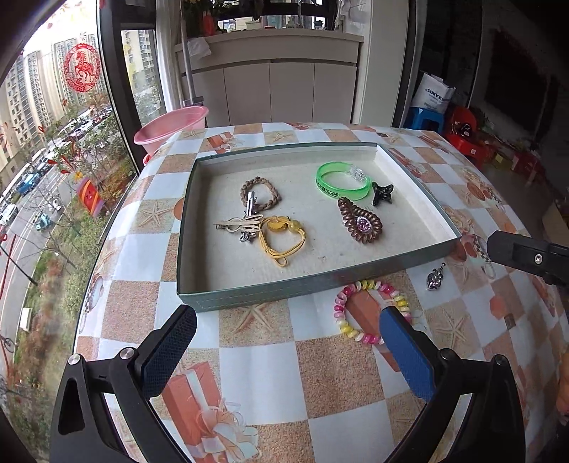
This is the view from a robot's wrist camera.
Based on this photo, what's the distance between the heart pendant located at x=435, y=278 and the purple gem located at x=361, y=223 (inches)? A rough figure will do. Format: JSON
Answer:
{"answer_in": 4}
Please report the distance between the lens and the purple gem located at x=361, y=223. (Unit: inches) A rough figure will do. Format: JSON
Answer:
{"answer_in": 9}
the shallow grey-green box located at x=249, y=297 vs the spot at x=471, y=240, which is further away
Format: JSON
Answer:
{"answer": "spot at x=471, y=240"}
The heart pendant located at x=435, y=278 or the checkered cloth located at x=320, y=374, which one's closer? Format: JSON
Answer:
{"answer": "checkered cloth"}
